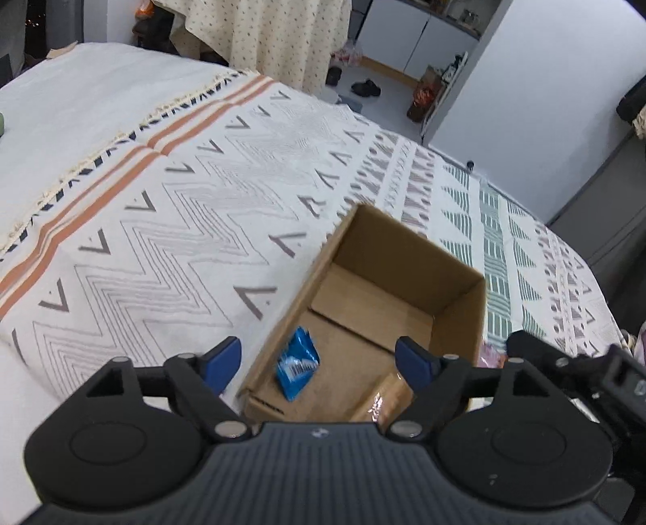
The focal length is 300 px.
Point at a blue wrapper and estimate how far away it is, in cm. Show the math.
Pixel: (299, 362)
Endpoints: (282, 389), (311, 340)
Apparent size = √((311 - 282)² + (389 - 340)²) = 57 px
Actual size ≈ 4.9 cm
Distance from the camera = focal length · actual size / apparent size = 300 · 4.9 / 57 = 25.8 cm
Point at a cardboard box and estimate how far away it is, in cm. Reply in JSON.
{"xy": [378, 283], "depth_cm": 34.4}
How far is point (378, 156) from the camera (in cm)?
54.9
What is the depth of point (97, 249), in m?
0.276
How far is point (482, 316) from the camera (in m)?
0.244
